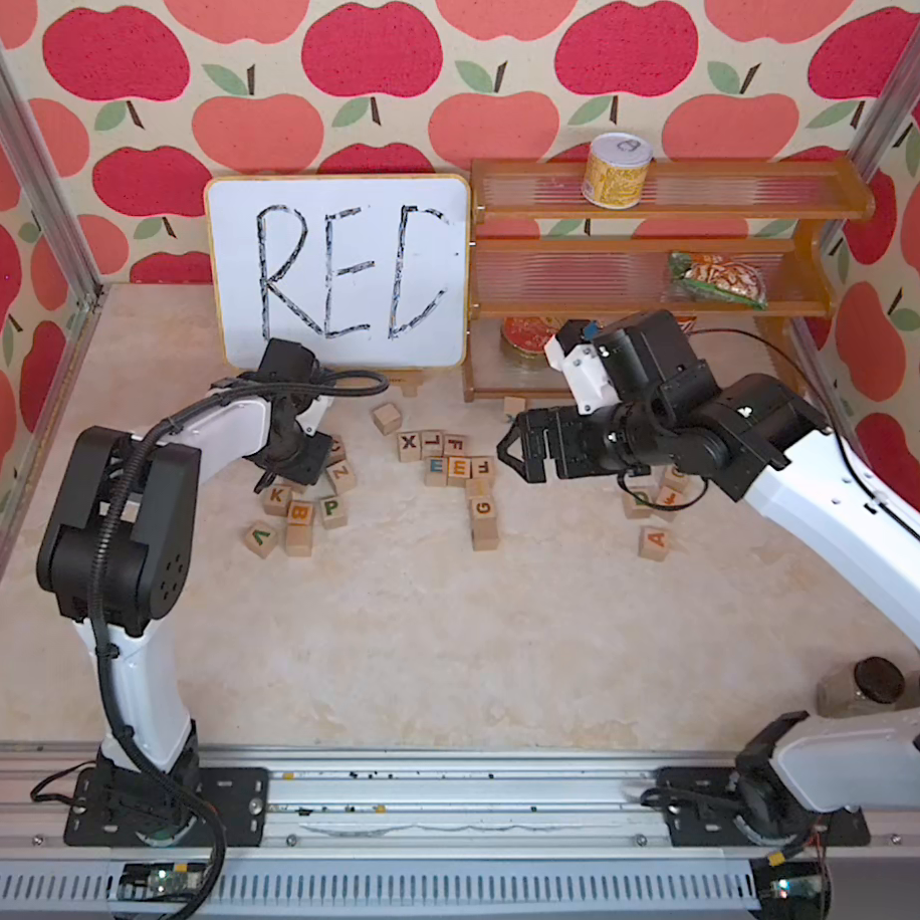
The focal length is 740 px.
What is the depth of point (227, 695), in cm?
83.1
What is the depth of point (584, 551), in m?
0.936
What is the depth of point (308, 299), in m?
1.016
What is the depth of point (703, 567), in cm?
92.5
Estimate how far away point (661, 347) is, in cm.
56.3
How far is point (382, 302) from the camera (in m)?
1.016
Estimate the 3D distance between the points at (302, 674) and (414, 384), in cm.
41.8
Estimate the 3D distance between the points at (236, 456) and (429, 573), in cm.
35.2
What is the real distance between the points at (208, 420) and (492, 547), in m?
0.453
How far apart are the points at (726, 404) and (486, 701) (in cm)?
48.0
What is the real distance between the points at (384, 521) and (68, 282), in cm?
68.9
